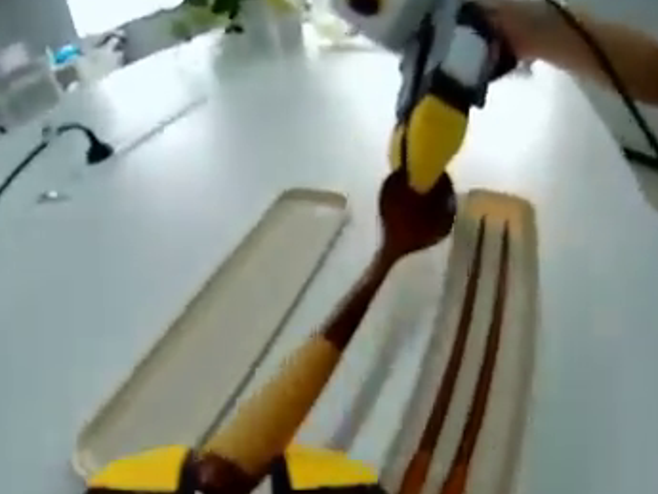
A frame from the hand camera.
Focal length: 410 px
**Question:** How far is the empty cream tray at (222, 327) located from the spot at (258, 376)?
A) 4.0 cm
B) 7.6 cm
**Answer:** A

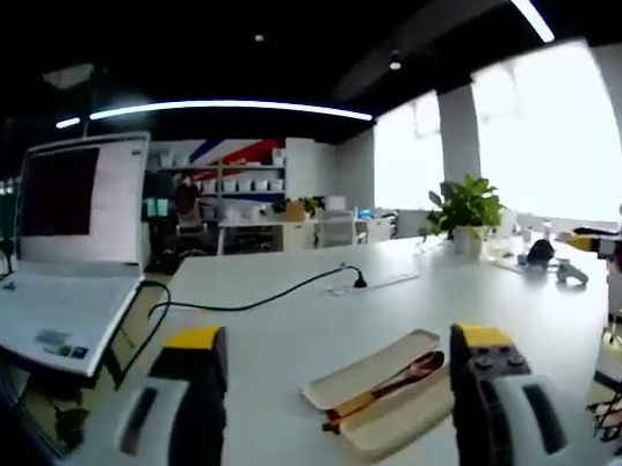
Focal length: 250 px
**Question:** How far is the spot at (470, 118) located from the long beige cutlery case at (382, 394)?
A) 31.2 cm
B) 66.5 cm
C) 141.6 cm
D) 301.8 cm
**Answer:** D

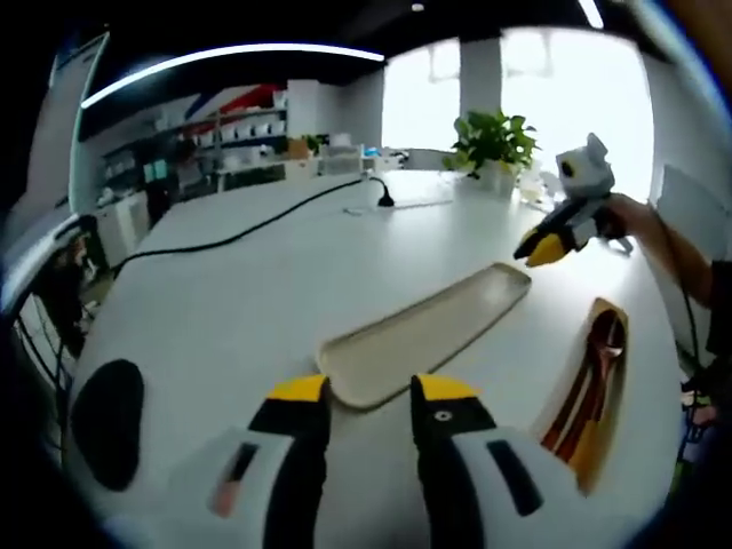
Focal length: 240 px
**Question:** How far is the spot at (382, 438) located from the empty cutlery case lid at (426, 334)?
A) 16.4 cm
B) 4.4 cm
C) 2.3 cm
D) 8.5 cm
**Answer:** D

